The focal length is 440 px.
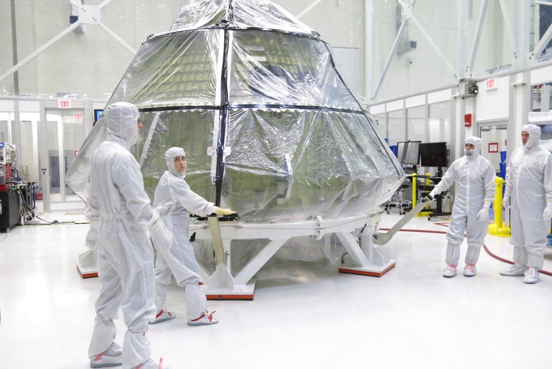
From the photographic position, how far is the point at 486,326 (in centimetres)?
365

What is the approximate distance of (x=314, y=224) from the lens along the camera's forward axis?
15.0 feet

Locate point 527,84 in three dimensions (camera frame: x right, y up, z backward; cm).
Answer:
(421, 168, -741)

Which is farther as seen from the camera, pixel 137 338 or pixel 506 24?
pixel 506 24

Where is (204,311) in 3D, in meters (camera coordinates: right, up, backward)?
(-0.60, -1.07, -3.71)

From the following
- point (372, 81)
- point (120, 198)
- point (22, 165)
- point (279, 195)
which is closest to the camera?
point (120, 198)

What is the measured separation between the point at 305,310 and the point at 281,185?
1219mm

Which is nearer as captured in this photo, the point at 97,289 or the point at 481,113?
the point at 97,289

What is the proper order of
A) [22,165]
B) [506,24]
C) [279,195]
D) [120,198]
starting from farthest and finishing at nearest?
[22,165], [506,24], [279,195], [120,198]

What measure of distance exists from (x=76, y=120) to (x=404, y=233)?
8.31m

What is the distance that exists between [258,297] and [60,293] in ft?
6.94

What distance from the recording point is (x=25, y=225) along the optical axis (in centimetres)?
902

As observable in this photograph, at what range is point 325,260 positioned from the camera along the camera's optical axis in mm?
5996

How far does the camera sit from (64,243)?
7234mm

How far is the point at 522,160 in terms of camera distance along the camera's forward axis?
4977 mm

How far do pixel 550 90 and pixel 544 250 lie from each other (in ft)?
11.1

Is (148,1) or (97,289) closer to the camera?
(97,289)

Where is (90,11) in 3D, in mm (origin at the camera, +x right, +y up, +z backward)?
(-4589, 4290, -10945)

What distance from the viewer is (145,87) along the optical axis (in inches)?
208

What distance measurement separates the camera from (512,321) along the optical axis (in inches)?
148

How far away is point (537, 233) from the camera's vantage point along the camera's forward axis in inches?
190

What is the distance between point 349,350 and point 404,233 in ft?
16.2

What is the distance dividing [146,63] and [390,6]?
8.49m
